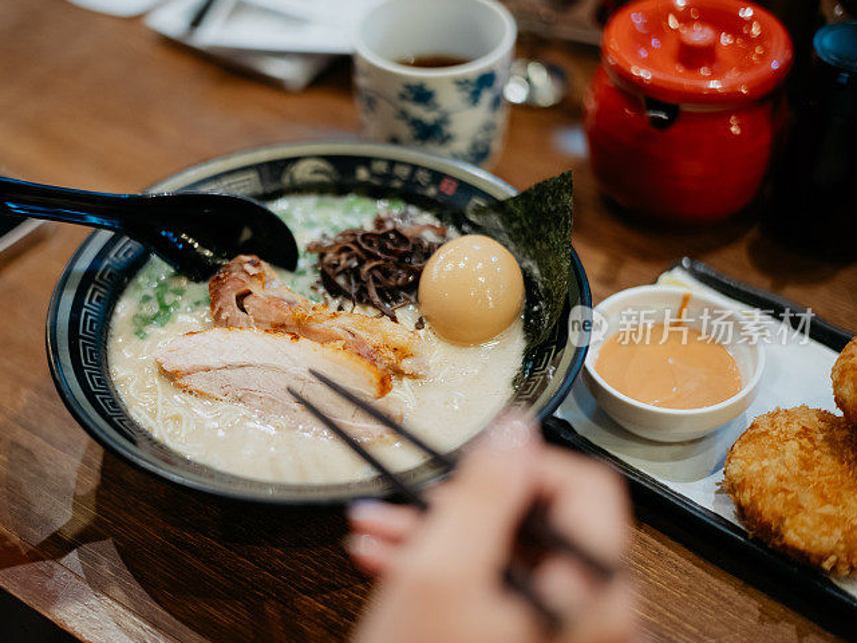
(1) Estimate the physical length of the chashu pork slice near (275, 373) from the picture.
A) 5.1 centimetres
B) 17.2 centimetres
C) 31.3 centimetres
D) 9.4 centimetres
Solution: D
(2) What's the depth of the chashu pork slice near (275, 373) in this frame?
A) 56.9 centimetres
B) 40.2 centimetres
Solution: B
